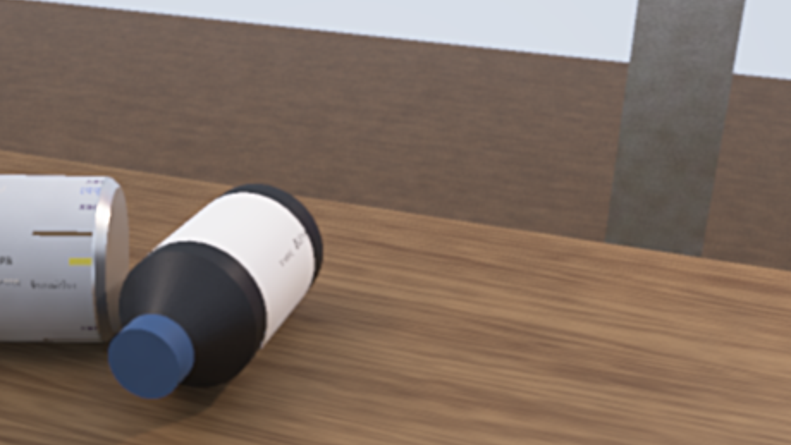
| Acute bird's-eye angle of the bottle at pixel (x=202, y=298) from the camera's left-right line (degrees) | 76 degrees |
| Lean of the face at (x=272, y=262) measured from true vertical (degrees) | 34 degrees |
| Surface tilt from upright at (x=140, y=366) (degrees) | 0 degrees |
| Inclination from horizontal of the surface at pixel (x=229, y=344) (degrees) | 87 degrees |
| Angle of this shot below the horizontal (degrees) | 21 degrees |
